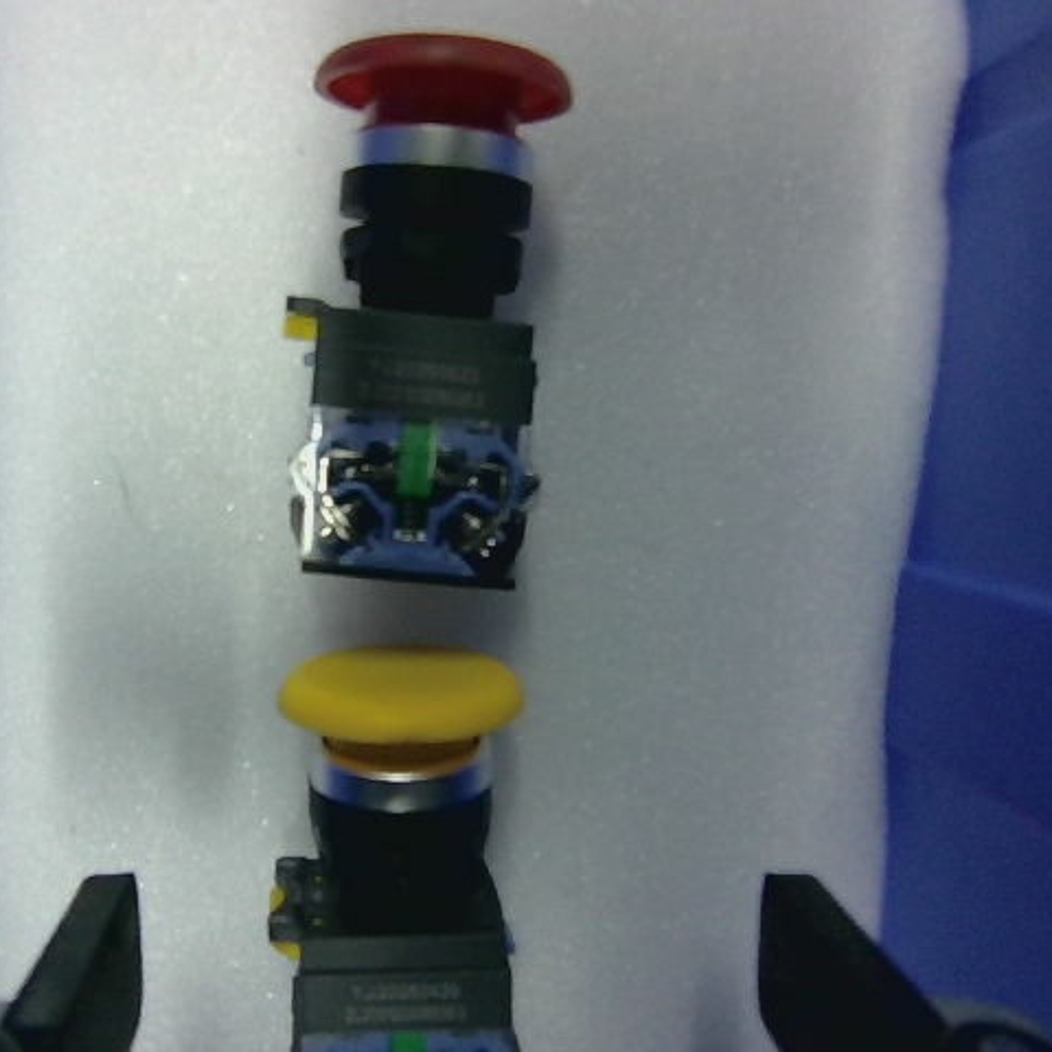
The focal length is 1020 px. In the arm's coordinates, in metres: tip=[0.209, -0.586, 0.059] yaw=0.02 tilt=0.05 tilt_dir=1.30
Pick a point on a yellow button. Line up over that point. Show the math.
Yellow button: at (378, 695)
Where the gripper would land: (459, 894)
Offset right in the picture ≈ -0.012 m
Offset up in the picture ≈ 0.032 m
Picture right, in the arm's axes = (cos(yaw), sin(yaw)) = (cos(0.02), sin(0.02)) = (1.000, 0.020)
Picture up, in the arm's axes = (-sin(yaw), cos(yaw)) = (-0.020, 1.000)
Move = offset right * picture right + offset up * picture up = -0.012 * (1.000, 0.020) + 0.032 * (-0.020, 1.000) = (-0.013, 0.032) m
Target = tip + move = (0.209, -0.586) + (-0.013, 0.032) = (0.196, -0.554) m
Distance to move = sqrt((-0.013)^2 + 0.032^2) = 0.035 m
Lined up before moving (within 0.02 m)? 0.035 >= 0.02, so no
